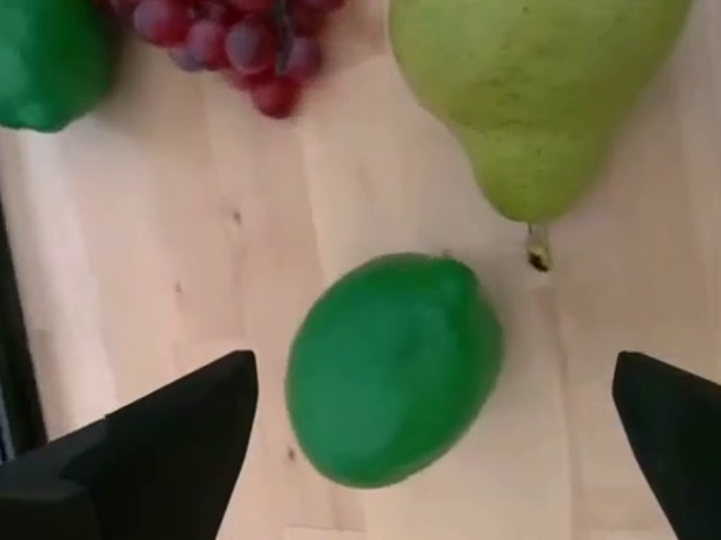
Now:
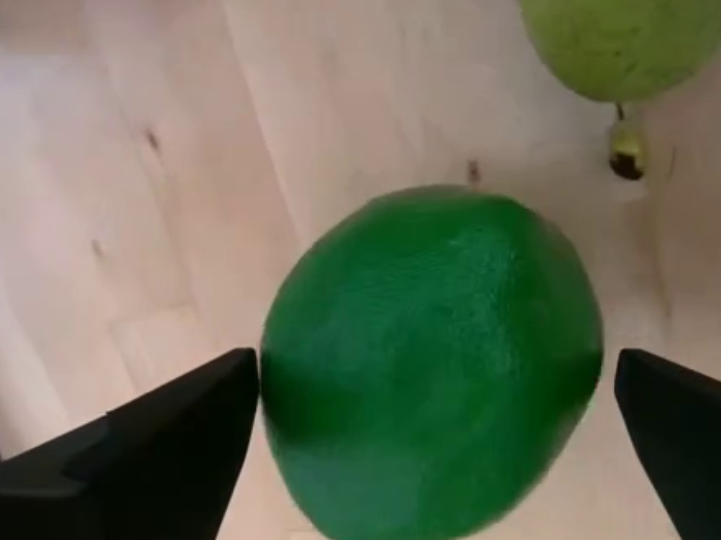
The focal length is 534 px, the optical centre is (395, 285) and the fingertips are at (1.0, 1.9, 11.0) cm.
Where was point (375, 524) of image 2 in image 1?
[353, 454]
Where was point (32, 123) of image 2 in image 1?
[153, 197]
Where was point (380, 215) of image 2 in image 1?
[379, 267]
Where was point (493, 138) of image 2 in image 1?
[457, 236]
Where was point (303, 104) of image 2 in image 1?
[342, 204]
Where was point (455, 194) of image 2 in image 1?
[428, 258]
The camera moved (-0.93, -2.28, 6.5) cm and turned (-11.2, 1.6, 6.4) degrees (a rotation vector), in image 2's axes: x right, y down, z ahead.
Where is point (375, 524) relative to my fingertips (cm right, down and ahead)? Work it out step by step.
Match in image 1: (353, 454)
Lens distortion: small
Corrected for the turn = (353, 454) rotated by (11.2, -1.6, -6.4) degrees = (353, 349)
Shift in y = 349 − 524 = -175 px
Pixels from centre = 349 − 285 = 64 px
Depth = (focal length × move down − pixels from centre × move ahead) ÷ shift = (534 × (-2.28) − 64 × 6.5) ÷ (-175) = (-1217.52 − 416) ÷ (-175) = -1633.52 ÷ (-175) = 9.3 cm
Right of the camera = (x − centre x) × depth ÷ focal length = (375 − 395) × 9.3 ÷ 534 = -0.3 cm
Down from the camera = (y − centre y) × depth ÷ focal length = (524 − 285) × 9.3 ÷ 534 = 4.2 cm
From the fingertips = (right, down, depth) − fingertips = (-0.3, 4.2, 9.3) − (1.0, 1.9, 11.0) = (-1.3, 2.3, -1.7) cm
Would the fingertips close on that exact spot? maybe
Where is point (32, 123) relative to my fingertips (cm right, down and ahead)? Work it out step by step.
Match in image 1: (153, 197)
Lens distortion: small
Corrected for the turn = (153, 197) rotated by (11.2, -1.6, -6.4) degrees = (107, 114)
Shift in x = 107 − 32 = 75 px
Pixels from centre = 107 − 395 = -288 px
Depth = (focal length × move right − pixels from centre × move ahead) ÷ shift = (534 × (-0.93) − (-288) × 6.5) ÷ 75 = (-496.62 − (-1872)) ÷ 75 = 1375.38 ÷ 75 = 18.3 cm
Right of the camera ≈ -12.6 cm
Down from the camera ≈ -5.6 cm
From the fingertips = (right, down, depth) − fingertips = (-12.6, -5.6, 18.3) − (1.0, 1.9, 11.0) = (-13.6, -7.5, 7.3) cm
Would the fingertips close on that exact spot? no
